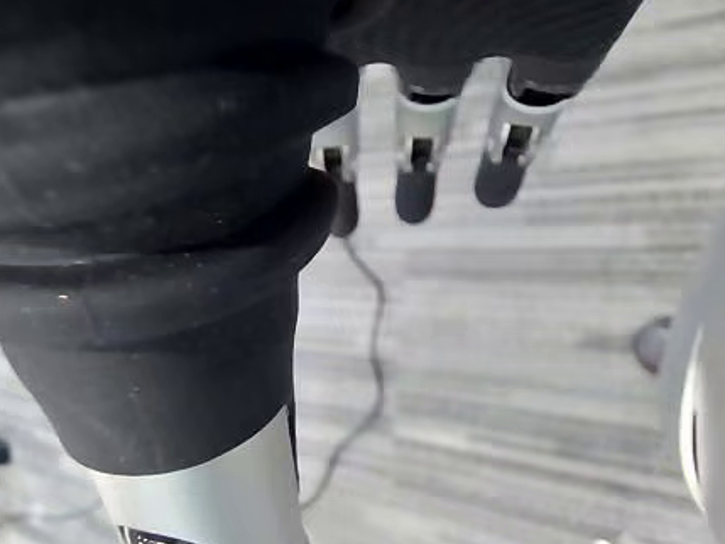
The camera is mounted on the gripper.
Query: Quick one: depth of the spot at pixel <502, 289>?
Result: Approximately 25 inches.
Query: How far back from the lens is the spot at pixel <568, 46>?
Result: Approximately 4 inches.
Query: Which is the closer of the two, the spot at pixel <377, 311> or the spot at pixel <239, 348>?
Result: The spot at pixel <239, 348>.
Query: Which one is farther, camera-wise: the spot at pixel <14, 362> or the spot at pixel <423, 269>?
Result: The spot at pixel <423, 269>.
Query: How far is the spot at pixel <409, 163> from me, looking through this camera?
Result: Approximately 7 inches.
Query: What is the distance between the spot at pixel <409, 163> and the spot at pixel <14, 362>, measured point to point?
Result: Approximately 6 inches.
